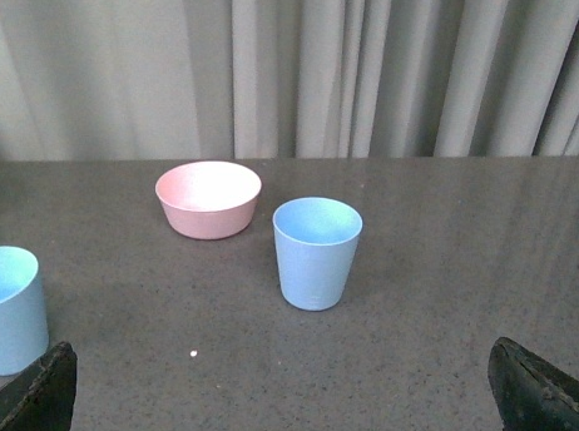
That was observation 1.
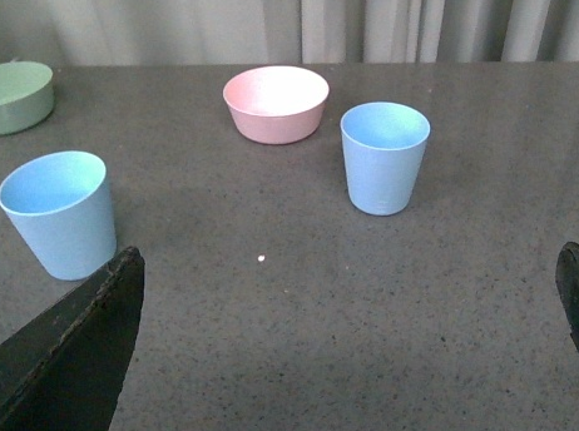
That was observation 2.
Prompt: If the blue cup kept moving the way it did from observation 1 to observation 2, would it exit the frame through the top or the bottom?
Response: the top

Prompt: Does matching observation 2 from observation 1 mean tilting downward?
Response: yes

